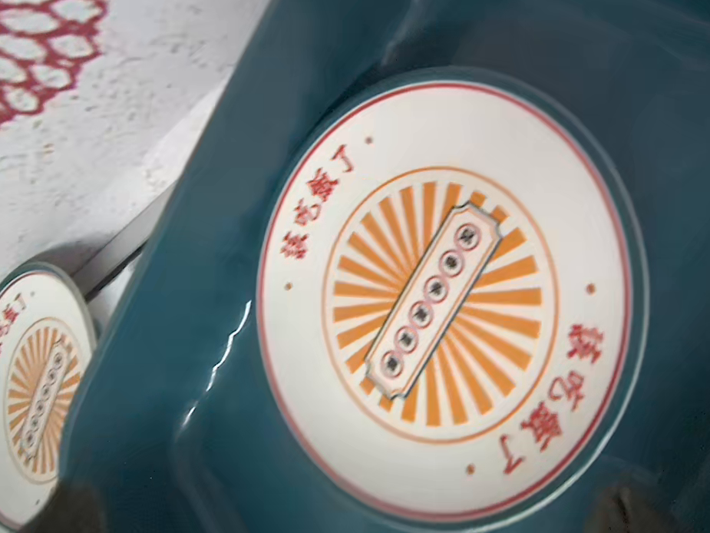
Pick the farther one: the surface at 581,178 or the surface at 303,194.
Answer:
the surface at 303,194
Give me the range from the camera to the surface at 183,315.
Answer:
10.9 in
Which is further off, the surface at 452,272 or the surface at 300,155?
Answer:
the surface at 300,155
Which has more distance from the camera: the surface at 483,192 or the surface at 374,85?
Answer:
the surface at 374,85
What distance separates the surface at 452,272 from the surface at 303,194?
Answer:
3.5 in
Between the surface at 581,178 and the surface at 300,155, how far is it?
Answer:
5.3 in
